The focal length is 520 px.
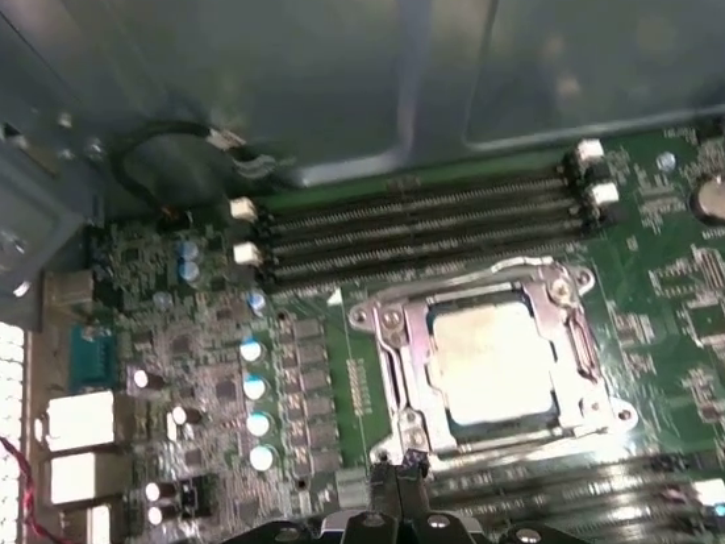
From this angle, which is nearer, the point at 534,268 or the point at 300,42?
the point at 300,42

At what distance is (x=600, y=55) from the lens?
18.8cm

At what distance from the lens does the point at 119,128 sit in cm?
18.2

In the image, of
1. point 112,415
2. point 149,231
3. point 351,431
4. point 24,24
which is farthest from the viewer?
point 149,231

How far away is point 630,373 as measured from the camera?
0.674ft

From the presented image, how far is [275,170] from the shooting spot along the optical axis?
0.745 feet

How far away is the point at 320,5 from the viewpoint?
15.0 cm

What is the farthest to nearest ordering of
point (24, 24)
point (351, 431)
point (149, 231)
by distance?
1. point (149, 231)
2. point (351, 431)
3. point (24, 24)

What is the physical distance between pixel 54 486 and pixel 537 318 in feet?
0.61

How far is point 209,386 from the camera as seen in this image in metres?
0.21

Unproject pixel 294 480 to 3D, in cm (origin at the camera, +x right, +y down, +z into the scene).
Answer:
(-2.6, 8.0, 19.8)

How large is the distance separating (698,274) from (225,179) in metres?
0.20

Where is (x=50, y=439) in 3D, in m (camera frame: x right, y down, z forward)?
(-0.108, 0.058, 0.178)

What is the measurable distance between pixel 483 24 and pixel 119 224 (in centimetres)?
17.5

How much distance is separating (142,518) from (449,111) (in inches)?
7.70

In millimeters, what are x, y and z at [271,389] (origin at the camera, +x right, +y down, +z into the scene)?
(-37, 47, 210)

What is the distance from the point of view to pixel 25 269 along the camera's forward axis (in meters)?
0.17

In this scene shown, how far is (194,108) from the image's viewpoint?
0.18 meters

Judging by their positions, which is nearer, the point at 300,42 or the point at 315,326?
the point at 300,42

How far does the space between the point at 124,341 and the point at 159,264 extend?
36 mm

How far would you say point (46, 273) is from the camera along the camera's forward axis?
200 millimetres

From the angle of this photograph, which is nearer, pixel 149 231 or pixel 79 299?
pixel 79 299

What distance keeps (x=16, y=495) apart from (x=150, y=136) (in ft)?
0.41
